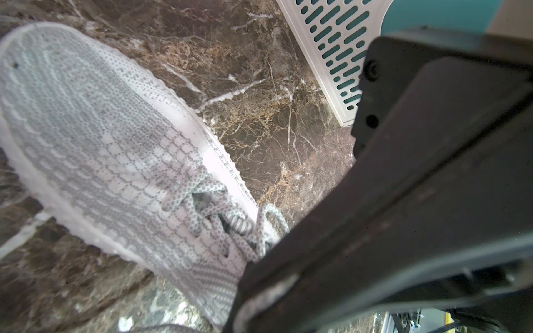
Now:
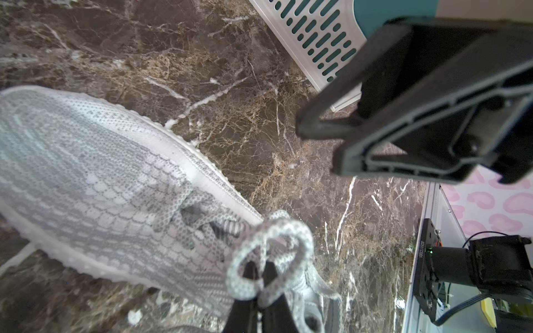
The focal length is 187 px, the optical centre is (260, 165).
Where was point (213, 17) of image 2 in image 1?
[238, 9]
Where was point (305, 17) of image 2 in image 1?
[330, 27]
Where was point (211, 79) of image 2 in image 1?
[229, 76]
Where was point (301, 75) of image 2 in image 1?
[316, 85]
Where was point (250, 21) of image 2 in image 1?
[274, 20]
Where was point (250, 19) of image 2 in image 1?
[274, 18]
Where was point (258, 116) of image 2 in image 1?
[271, 121]
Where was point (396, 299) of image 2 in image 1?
[376, 316]
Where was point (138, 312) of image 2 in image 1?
[130, 319]
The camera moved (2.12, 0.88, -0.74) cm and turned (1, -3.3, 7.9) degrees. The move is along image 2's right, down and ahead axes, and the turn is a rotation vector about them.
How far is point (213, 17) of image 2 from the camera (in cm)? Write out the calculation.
Match in image 1: (238, 9)
Lens distortion: small, but non-square pixels can throw off triangulation
Depth ≈ 22.0 cm
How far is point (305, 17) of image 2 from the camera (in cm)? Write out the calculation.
Match in image 1: (330, 27)
Lens distortion: small, but non-square pixels can throw off triangulation
Depth ≈ 24.3 cm
